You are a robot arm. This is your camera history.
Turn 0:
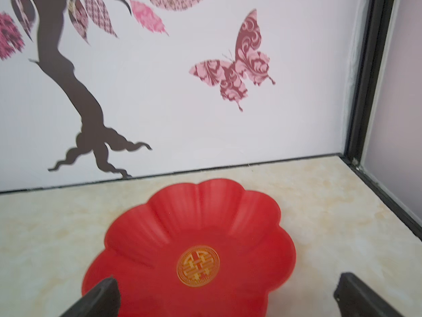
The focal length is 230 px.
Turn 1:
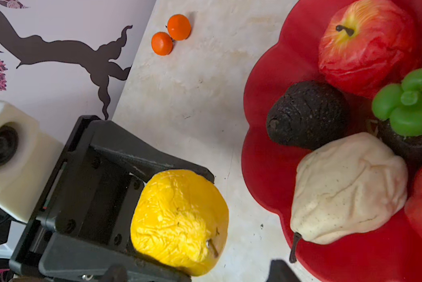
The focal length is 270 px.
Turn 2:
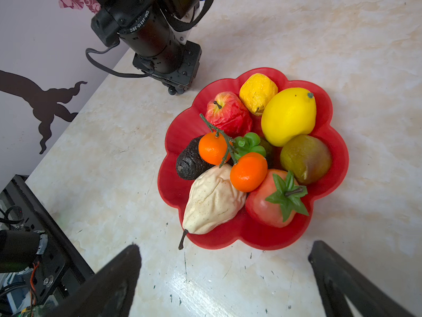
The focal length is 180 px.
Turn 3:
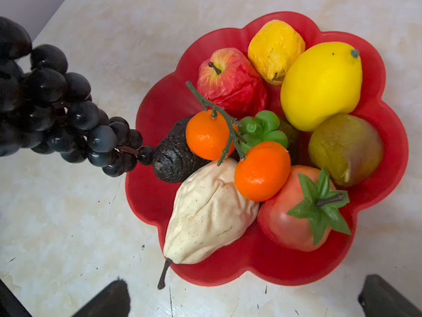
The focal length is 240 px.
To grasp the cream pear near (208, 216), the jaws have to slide left.
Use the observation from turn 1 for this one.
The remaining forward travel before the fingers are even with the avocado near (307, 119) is 13.8 cm.
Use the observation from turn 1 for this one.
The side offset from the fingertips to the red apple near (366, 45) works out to 12.1 cm right.
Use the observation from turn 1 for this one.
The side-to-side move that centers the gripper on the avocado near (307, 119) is 8.8 cm right.
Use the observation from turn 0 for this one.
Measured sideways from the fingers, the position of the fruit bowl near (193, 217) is 6.1 cm left.
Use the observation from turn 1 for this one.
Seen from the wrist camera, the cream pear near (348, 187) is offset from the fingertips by 10.2 cm right.
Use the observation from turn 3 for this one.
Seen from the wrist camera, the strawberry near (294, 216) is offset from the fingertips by 3.1 cm right.
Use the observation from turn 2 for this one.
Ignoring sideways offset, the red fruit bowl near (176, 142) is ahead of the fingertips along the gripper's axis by 21.1 cm.
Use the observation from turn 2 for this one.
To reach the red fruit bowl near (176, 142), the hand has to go left.
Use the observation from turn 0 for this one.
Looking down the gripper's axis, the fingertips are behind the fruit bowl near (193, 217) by 24.1 cm.
